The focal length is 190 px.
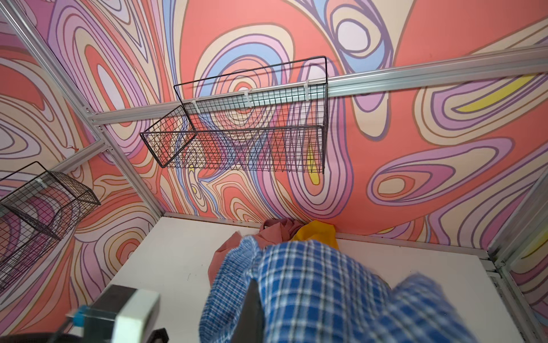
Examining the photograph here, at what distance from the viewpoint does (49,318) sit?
602 mm

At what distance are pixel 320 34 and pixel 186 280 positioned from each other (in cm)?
73.5

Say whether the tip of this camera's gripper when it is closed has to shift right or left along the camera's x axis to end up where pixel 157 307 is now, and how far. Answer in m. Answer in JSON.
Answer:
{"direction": "left", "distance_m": 0.096}

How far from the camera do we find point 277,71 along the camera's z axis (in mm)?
438

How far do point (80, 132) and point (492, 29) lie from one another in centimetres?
106.3

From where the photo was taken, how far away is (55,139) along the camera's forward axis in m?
0.611

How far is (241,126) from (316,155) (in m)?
0.224

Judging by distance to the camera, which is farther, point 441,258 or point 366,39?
point 441,258

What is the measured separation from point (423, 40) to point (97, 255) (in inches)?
43.34

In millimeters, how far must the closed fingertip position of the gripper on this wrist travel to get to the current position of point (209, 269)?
603

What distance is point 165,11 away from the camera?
43.8 cm

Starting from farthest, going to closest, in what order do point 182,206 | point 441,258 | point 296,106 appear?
point 182,206, point 441,258, point 296,106

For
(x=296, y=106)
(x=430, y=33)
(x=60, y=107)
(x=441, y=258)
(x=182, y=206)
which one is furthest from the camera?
(x=182, y=206)

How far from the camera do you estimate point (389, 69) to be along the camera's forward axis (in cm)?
34.6

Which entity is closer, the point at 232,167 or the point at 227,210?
the point at 232,167

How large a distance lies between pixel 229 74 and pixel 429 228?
673 mm

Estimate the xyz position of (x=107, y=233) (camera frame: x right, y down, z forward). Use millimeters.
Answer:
(-608, 227, 747)

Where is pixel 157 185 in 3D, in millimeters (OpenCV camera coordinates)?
(-461, 60, 840)

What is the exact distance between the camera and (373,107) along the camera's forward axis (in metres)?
0.416

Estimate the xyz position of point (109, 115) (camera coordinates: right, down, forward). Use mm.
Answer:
(-502, -170, 625)

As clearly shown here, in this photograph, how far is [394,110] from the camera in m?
0.405

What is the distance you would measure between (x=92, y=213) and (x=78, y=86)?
416 millimetres

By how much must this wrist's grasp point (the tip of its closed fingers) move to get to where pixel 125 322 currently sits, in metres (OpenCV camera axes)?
(-0.106, 0.059, 0.054)

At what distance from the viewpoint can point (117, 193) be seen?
0.780 metres

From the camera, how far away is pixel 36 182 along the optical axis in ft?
1.817

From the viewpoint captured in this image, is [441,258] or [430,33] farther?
[441,258]

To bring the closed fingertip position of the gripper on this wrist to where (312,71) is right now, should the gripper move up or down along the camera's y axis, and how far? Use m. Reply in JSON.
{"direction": "up", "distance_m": 0.252}
